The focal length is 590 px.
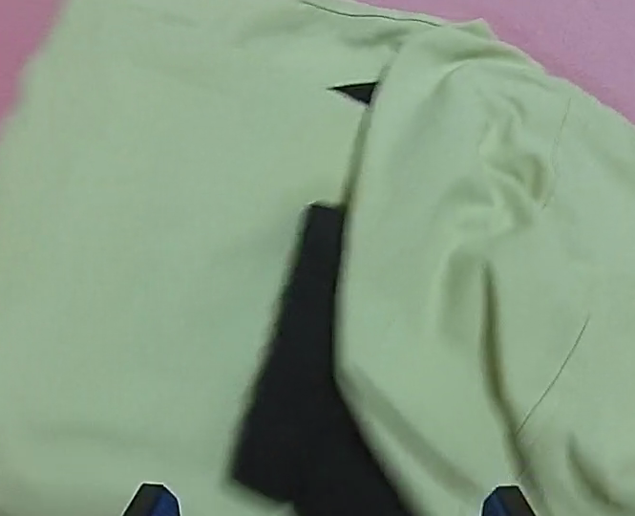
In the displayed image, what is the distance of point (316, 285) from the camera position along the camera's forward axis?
0.188 metres

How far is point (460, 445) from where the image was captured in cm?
16.6

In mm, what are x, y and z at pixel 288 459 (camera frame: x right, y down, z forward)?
(-9, 59, 167)

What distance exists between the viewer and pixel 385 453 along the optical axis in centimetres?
16.5

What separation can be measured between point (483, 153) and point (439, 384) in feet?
0.313

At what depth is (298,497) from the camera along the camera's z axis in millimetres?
163

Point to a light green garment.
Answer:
[118, 305]

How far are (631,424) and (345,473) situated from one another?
0.331 feet

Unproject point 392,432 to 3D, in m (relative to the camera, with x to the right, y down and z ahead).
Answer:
(0.022, 0.051, 0.166)

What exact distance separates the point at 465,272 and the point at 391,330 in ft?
0.114

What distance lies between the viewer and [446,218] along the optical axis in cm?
19.8

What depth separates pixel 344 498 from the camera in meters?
0.164

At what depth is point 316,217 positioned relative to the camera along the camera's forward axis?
0.196 m

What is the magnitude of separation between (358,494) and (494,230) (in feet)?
0.334

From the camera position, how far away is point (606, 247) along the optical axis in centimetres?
21.3
